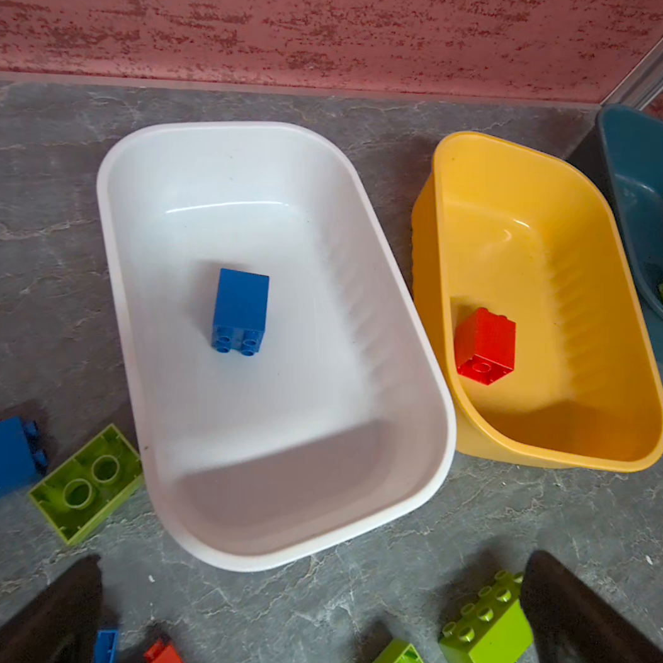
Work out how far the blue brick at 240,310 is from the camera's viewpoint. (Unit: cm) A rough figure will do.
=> Roughly 26 cm.
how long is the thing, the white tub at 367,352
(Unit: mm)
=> Maybe 246 mm.
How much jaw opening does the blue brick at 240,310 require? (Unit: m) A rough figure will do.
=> Probably around 0.03 m.
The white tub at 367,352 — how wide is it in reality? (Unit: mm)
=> Just about 163 mm.
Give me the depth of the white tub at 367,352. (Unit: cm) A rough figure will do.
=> The camera is 30 cm from the white tub at 367,352.
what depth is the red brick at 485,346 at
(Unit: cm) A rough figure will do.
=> 30 cm from the camera.
